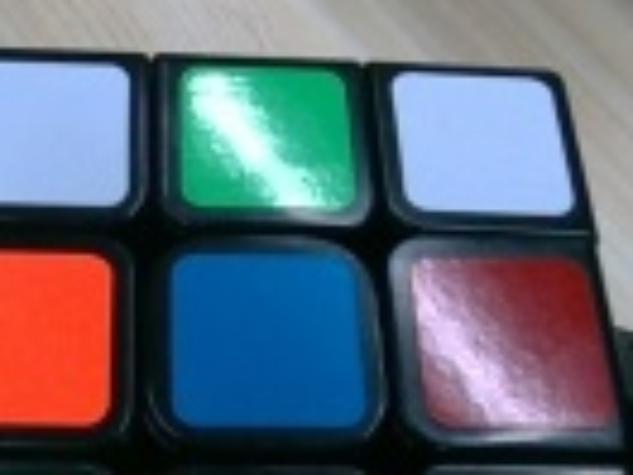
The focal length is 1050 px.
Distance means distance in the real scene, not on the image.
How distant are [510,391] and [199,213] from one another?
0.025 meters

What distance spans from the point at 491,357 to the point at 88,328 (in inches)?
1.12

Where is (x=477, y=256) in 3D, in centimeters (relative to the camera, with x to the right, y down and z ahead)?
(1.1, 0.2, 8.0)

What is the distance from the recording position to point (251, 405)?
0.231 feet

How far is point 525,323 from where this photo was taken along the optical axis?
0.078 metres

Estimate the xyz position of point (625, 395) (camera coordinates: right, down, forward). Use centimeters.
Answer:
(2.1, 1.1, 7.7)

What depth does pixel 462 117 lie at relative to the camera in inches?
3.36

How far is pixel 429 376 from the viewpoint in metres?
0.074

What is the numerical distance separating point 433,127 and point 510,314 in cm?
1.6

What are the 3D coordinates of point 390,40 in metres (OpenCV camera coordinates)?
(0.011, -0.031, 0.171)

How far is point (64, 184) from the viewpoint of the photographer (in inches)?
2.98

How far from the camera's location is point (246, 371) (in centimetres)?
7.1

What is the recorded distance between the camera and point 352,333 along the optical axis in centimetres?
7.4

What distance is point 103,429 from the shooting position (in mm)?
68

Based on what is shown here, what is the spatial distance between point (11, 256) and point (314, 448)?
0.083 feet

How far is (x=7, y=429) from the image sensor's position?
6.7 cm
